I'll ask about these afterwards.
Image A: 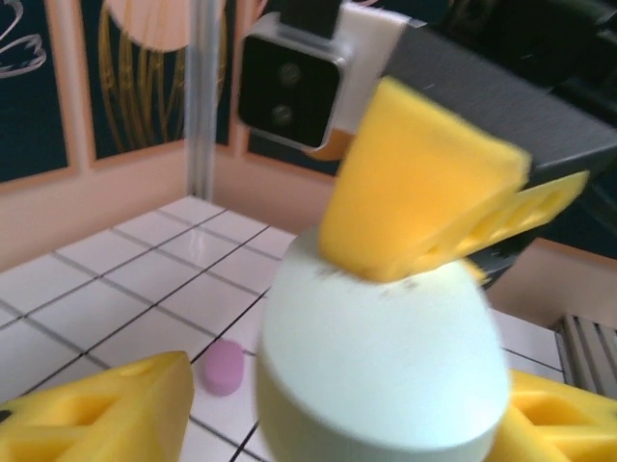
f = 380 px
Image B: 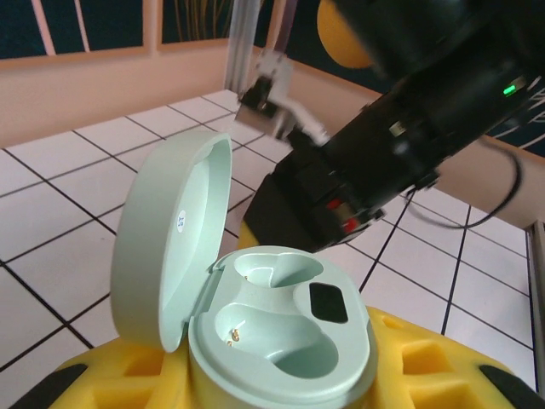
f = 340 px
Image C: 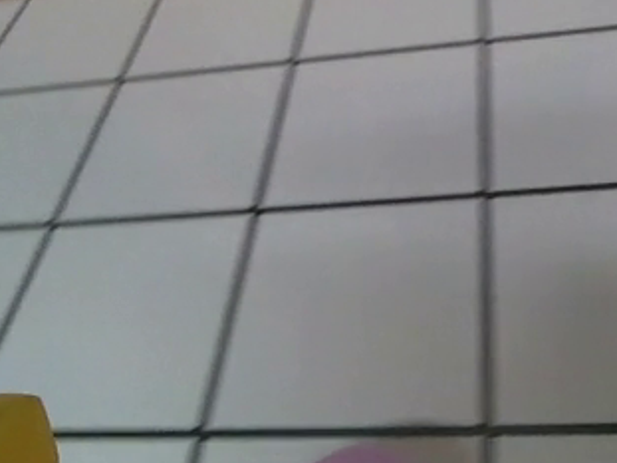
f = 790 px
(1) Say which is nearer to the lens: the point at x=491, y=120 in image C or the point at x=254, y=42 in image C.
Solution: point at x=491, y=120 in image C
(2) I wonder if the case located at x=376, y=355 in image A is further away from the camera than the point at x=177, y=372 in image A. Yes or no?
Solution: no
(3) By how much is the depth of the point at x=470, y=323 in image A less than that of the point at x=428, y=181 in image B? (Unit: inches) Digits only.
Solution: 5.3
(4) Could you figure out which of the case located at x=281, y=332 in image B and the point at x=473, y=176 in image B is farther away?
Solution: point at x=473, y=176 in image B
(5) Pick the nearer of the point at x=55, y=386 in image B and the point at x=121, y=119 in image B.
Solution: point at x=55, y=386 in image B
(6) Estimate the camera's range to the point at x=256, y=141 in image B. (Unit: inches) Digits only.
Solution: 25.4
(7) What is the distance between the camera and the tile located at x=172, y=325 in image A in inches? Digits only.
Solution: 18.1
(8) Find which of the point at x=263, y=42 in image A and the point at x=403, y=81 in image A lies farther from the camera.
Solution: point at x=263, y=42 in image A
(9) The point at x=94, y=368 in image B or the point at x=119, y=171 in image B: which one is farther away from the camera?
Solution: point at x=119, y=171 in image B
